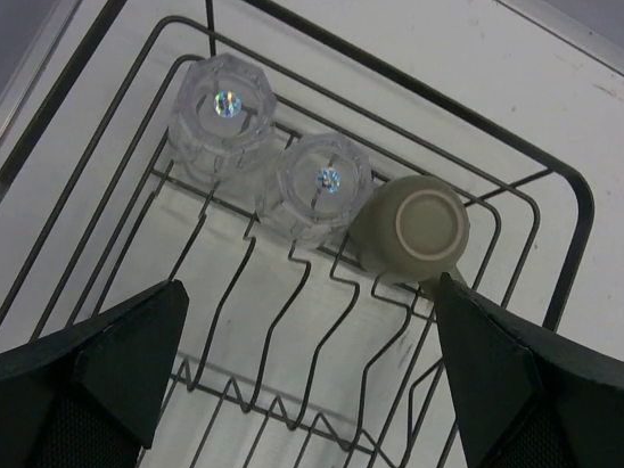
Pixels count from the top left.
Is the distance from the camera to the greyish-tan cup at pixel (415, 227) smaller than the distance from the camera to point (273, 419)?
yes
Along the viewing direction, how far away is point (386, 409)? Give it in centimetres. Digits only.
30.9
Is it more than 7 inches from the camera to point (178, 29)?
yes
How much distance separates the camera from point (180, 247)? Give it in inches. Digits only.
11.7
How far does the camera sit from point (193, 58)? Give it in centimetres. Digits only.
29.4
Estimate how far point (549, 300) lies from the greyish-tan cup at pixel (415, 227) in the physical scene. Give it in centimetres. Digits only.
16.6
